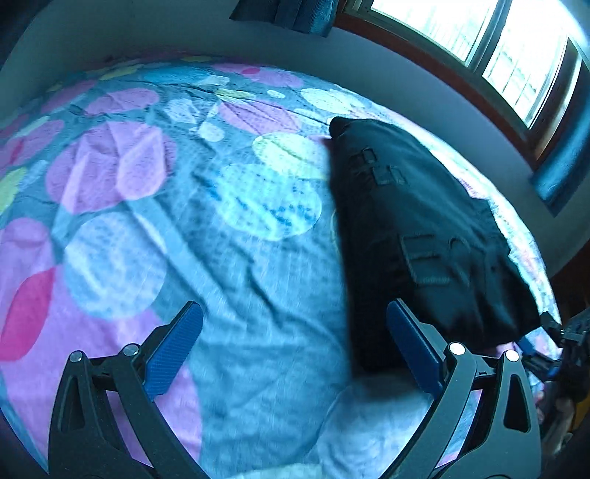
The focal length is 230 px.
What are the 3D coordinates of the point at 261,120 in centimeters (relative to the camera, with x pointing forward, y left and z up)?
(28.0, 4.5, 16.2)

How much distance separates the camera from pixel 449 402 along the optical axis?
3.9cm

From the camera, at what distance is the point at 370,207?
0.521 feet

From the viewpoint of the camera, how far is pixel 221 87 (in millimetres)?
313

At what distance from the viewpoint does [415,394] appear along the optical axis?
114mm

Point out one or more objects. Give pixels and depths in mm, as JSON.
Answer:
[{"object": "patterned bedspread", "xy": [240, 257], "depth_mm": 147}, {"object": "black garment", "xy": [423, 236], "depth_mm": 127}]

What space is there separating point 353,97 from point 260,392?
1.887 feet

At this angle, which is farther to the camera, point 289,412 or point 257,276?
point 257,276

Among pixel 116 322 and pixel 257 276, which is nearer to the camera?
pixel 116 322

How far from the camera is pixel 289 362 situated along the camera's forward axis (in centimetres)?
11.4

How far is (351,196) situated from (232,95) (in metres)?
0.270

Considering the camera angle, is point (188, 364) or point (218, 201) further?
point (218, 201)

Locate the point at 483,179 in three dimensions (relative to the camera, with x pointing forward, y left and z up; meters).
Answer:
(0.517, -0.604, 0.188)

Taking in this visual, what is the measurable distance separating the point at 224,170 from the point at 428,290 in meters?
0.187

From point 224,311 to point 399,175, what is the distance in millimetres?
169

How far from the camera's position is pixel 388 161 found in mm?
189

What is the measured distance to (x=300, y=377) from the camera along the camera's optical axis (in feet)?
0.359

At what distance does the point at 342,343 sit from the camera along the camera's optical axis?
0.130 meters
